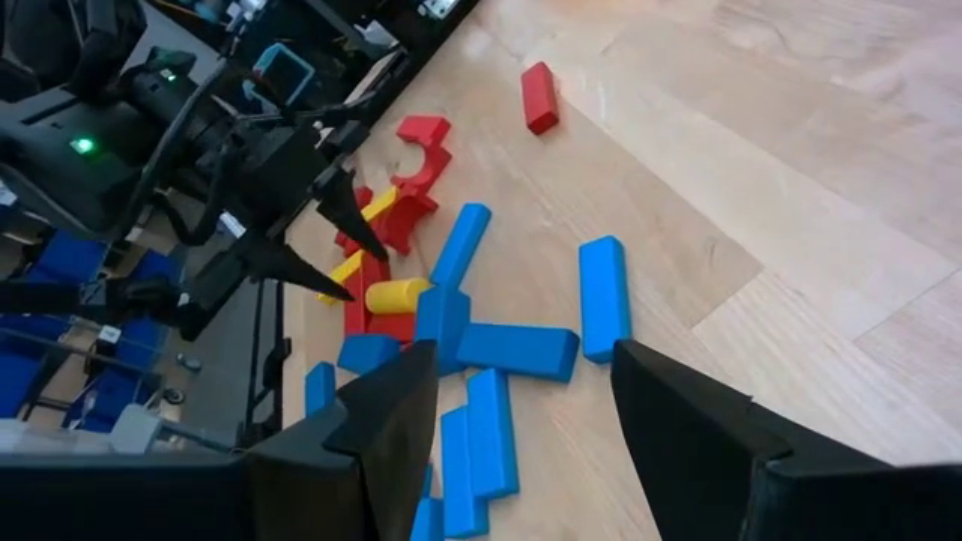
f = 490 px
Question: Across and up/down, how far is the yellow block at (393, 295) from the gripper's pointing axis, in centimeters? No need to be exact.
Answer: left 9 / down 11

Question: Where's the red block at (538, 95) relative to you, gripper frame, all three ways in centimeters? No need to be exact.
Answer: right 4 / up 5 / forward 35

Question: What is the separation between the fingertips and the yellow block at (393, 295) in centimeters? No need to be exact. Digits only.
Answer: 31

